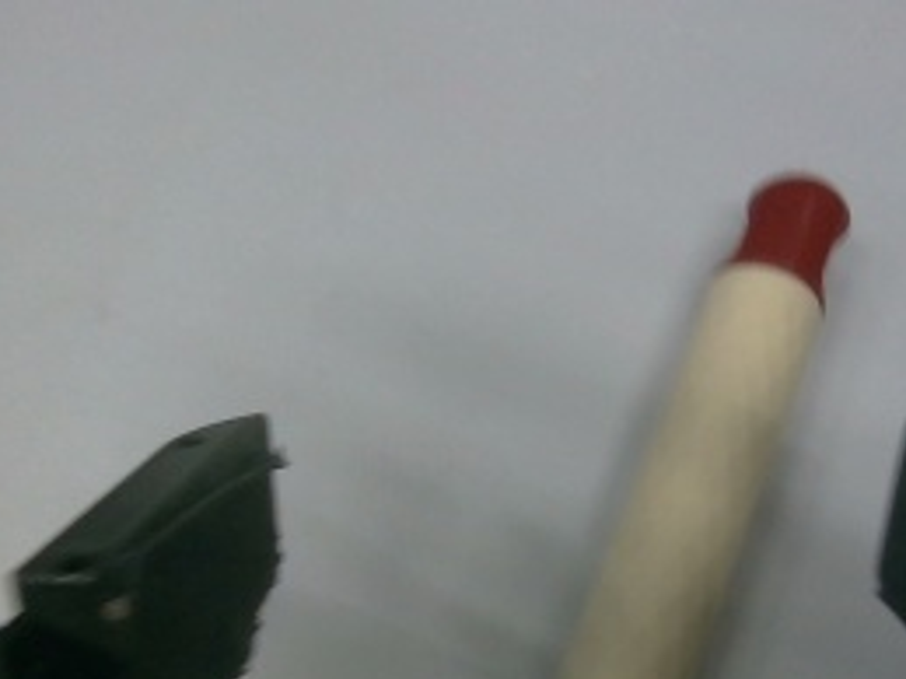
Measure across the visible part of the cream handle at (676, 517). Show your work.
Actual span: about 2.2 cm
Opposite edges: (627, 498), (744, 544)
Apparent span = sqrt((744 - 627)^2 + (544 - 498)^2) = 126 px
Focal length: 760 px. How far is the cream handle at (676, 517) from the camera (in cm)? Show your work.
Depth = focal length * actual span / apparent span = 760 * 2.2 / 126 = 13.3 cm
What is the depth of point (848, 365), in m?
0.163
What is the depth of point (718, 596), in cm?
13.3
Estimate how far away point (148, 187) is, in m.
0.197
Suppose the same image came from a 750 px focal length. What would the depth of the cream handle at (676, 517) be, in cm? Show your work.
Depth = focal length * actual span / apparent span = 750 * 2.2 / 126 = 13.1 cm
